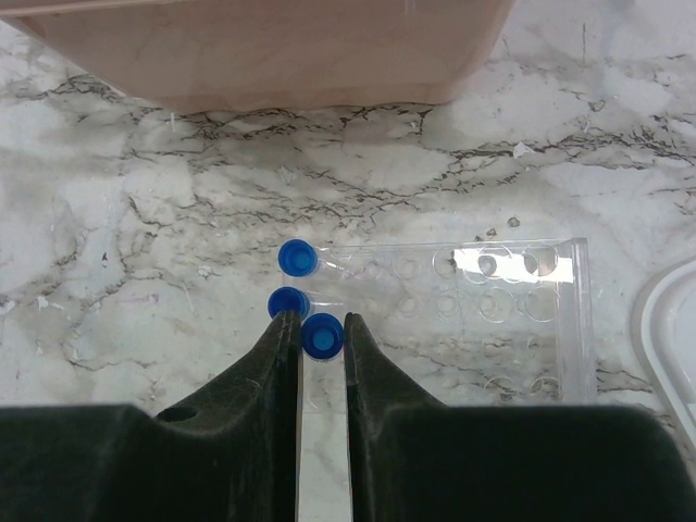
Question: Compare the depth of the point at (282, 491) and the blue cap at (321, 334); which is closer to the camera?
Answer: point at (282, 491)

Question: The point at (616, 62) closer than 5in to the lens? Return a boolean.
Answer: False

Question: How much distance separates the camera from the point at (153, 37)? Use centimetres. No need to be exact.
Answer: 16

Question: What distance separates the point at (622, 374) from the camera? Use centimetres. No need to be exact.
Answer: 23

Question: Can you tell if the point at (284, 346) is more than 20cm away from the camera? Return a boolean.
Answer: False

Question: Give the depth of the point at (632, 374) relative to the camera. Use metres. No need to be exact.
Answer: 0.22

